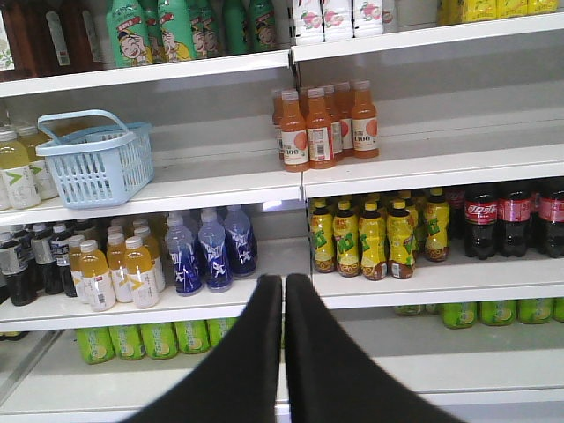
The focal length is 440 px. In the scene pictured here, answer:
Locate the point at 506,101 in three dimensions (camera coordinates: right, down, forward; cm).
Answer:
(63.2, -27.2, 121.8)

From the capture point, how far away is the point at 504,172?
93.5 centimetres

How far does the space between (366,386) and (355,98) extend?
43.26 inches

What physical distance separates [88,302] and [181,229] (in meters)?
0.330

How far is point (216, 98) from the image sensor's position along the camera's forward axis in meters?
1.277

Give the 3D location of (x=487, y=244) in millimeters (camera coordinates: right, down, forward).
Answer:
(540, 118, 1134)

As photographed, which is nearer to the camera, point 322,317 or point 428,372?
point 322,317

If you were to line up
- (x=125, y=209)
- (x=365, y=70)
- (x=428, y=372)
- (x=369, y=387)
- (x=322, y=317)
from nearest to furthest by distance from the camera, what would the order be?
(x=369, y=387) < (x=322, y=317) < (x=125, y=209) < (x=428, y=372) < (x=365, y=70)

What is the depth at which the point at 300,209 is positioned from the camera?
1377 millimetres

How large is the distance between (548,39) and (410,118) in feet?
1.316

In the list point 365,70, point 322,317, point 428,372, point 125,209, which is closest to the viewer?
point 322,317

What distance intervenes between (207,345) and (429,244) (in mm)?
722

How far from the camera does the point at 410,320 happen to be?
134.0cm

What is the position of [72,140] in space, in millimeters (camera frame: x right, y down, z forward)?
(-515, -146, 1093)

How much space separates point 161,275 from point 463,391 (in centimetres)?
81.3

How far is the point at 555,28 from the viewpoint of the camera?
0.835 metres

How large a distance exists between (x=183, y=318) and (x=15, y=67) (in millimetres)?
707

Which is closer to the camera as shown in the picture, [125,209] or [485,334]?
[125,209]

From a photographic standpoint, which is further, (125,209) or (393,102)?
(393,102)

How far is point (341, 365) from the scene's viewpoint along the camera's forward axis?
74 millimetres

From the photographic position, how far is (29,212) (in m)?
1.039

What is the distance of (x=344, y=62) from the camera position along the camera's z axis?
4.009ft

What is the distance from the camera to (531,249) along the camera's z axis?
1.164 meters
